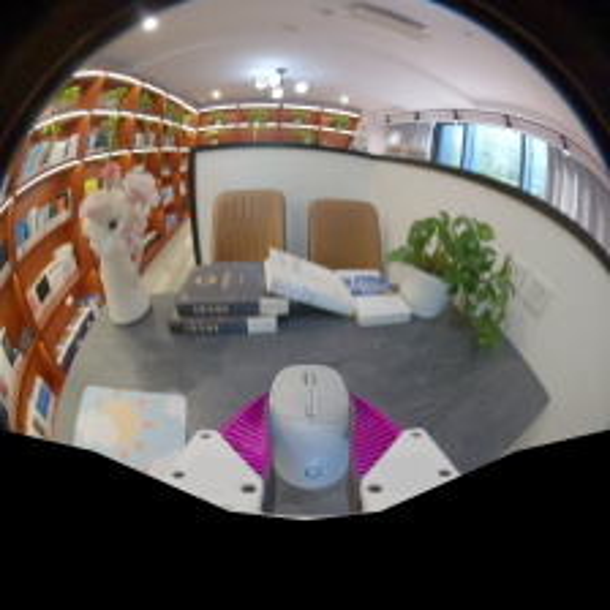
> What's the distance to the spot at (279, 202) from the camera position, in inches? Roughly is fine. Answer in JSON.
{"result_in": 49}
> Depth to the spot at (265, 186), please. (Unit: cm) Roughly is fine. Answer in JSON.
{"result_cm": 130}
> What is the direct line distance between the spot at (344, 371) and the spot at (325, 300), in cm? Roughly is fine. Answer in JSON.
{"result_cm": 17}
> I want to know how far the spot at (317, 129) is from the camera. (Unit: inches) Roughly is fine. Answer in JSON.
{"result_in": 145}
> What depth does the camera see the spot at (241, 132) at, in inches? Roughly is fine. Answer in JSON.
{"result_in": 137}
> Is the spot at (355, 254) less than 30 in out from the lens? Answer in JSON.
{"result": false}
